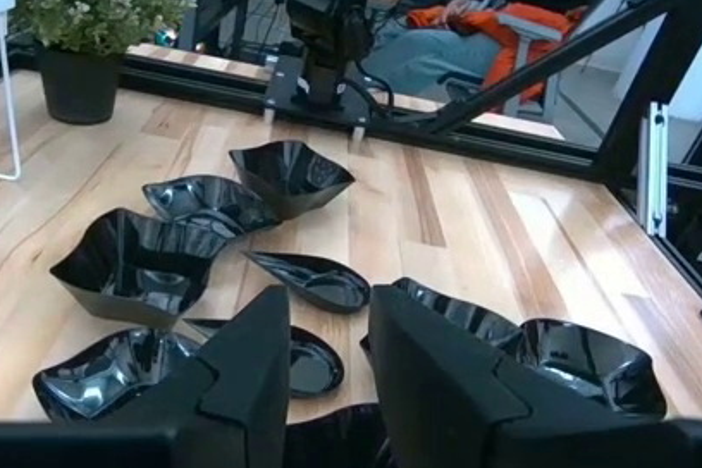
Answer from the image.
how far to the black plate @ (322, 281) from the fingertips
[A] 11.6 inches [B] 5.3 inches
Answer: A
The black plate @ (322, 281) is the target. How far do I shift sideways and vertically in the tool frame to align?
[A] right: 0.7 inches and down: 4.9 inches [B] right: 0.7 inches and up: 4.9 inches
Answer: A
